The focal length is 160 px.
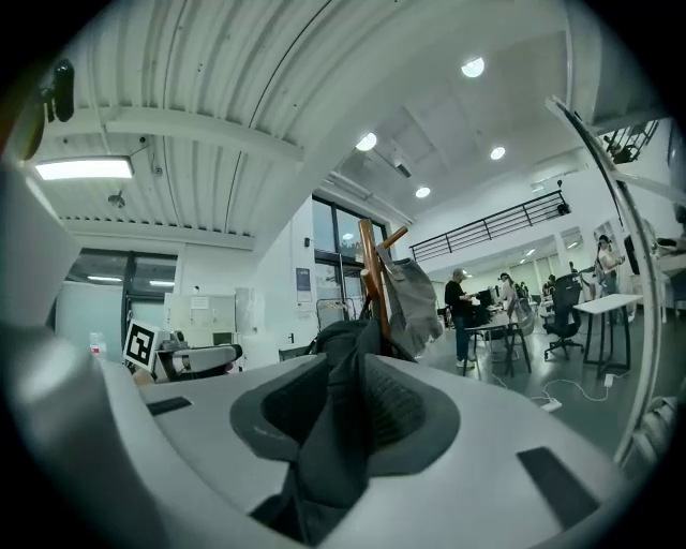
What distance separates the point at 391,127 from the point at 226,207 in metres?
4.064

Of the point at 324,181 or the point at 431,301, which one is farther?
the point at 324,181

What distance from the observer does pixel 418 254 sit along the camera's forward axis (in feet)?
21.106

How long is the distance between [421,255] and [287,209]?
598.5 cm

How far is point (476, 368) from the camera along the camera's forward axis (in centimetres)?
200.5

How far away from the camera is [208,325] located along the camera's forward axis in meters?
1.611

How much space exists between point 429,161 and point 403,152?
0.921 m

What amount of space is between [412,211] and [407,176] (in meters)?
2.476

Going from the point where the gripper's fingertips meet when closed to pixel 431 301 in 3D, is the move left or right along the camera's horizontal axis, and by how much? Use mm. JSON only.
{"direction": "right", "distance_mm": 170}

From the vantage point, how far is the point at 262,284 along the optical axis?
8.570 ft

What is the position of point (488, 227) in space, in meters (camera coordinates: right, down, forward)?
(4.620, -1.555, 4.152)

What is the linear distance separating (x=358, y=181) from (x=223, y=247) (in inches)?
163.53

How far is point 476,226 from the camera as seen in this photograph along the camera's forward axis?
4.494 m

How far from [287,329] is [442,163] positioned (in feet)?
20.168

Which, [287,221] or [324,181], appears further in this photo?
[324,181]

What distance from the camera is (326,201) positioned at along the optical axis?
4543mm

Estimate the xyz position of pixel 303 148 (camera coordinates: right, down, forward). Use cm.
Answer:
(-36.7, -110.2, 116.6)

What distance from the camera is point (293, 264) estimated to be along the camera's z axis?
3106 mm

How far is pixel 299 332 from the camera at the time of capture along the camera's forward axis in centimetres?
283.4

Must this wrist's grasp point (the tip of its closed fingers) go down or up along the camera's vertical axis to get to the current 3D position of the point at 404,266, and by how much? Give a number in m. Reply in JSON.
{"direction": "up", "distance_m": 0.072}

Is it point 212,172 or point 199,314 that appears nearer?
point 212,172

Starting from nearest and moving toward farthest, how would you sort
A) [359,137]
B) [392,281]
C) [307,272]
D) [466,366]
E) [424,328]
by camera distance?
[424,328] → [392,281] → [359,137] → [466,366] → [307,272]

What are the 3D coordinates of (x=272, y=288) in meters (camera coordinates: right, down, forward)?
(-1.308, 0.240, 2.724)

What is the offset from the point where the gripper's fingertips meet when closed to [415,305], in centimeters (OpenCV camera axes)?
(13.4, 0.1, 17.4)

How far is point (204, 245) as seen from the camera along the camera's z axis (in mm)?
2098

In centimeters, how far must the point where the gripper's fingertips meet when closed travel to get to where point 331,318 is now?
351.7

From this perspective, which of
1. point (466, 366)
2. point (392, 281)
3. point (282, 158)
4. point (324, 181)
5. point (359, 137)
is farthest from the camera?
point (324, 181)
